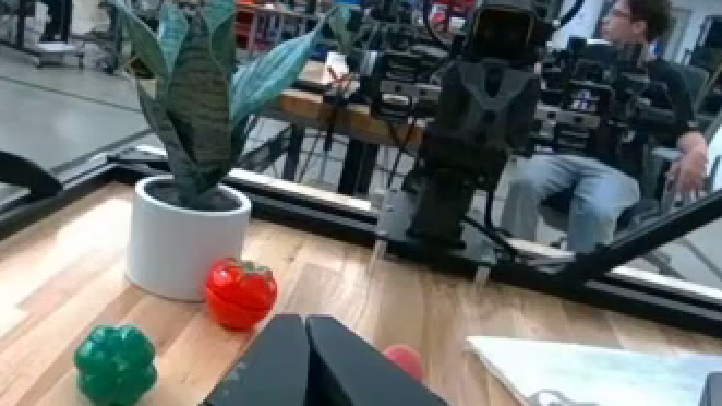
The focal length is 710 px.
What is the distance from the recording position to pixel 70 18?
510.2 centimetres

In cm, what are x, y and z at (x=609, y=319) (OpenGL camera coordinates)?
(24.7, -11.9, -75.6)

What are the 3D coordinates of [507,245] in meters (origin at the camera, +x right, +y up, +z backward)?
(0.151, -0.046, -0.786)

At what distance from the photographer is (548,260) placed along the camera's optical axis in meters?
0.800

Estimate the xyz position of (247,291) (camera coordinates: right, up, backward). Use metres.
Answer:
(-0.084, -0.064, -0.507)

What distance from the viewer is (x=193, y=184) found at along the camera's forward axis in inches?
21.60

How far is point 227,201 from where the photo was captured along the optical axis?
1.931 ft

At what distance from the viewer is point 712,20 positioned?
15.968 ft

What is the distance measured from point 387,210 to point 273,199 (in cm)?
13.3

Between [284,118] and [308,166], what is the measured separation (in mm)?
1087

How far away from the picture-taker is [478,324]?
65.4 centimetres

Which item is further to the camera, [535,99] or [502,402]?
[535,99]

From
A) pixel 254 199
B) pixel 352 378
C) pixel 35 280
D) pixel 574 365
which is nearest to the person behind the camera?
pixel 352 378

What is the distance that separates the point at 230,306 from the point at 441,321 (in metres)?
0.212

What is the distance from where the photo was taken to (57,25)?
5125mm

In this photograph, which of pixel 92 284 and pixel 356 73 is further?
pixel 356 73

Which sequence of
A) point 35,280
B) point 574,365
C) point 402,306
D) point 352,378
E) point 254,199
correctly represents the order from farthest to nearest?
point 254,199 > point 402,306 > point 574,365 > point 35,280 > point 352,378

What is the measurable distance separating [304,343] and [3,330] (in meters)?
0.415

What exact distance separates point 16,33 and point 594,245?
536.2 cm

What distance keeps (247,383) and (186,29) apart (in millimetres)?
473

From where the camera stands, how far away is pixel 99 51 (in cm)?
529.0

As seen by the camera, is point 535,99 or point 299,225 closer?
point 535,99

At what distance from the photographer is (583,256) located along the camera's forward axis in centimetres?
79.1
